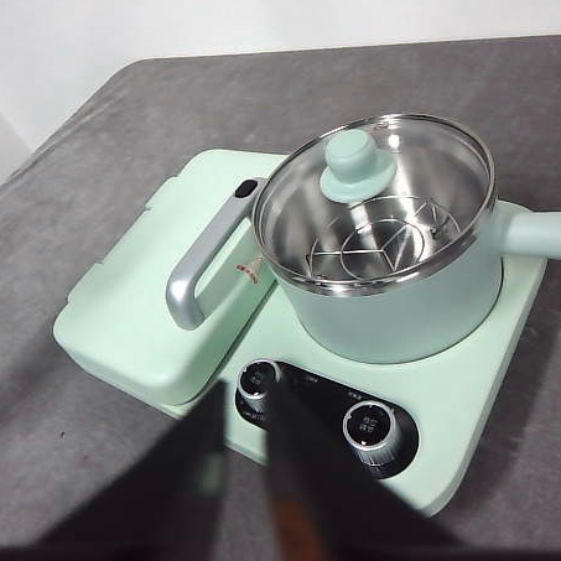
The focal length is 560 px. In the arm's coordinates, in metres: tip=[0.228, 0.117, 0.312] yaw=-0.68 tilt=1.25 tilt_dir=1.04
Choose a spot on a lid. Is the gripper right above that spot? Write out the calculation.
Lid: pixel (399, 204)
Where the gripper would land: below the picture
Offset right in the picture ~ 0.050 m
Offset up in the picture ~ 0.266 m
Picture right, in the arm's axes = (cos(yaw), sin(yaw)) = (cos(-0.68), sin(-0.68)) = (0.778, -0.629)
Picture up, in the arm's axes = (-sin(yaw), cos(yaw)) = (0.629, 0.778)
Move = offset right * picture right + offset up * picture up = 0.050 * (0.778, -0.629) + 0.266 * (0.629, 0.778) = (0.206, 0.175) m
Goal = tip + move = (0.228, 0.117) + (0.206, 0.175) = (0.434, 0.292) m
Length of the move = sqrt(0.206**2 + 0.175**2) = 0.270 m
Lined up (within 0.02 m)? 0.270 >= 0.02, so no
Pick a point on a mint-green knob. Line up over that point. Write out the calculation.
Mint-green knob: pixel (360, 170)
Where the gripper would land: below the picture
Offset right in the picture ~ 0.033 m
Offset up in the picture ~ 0.218 m
Picture right, in the arm's axes = (cos(yaw), sin(yaw)) = (cos(-0.68), sin(-0.68)) = (0.778, -0.629)
Picture up, in the arm's axes = (-sin(yaw), cos(yaw)) = (0.629, 0.778)
Move = offset right * picture right + offset up * picture up = 0.033 * (0.778, -0.629) + 0.218 * (0.629, 0.778) = (0.163, 0.149) m
Goal = tip + move = (0.228, 0.117) + (0.163, 0.149) = (0.391, 0.266) m
Length of the move = sqrt(0.163**2 + 0.149**2) = 0.221 m
Lined up already (within 0.02 m)? 0.221 >= 0.02, so no
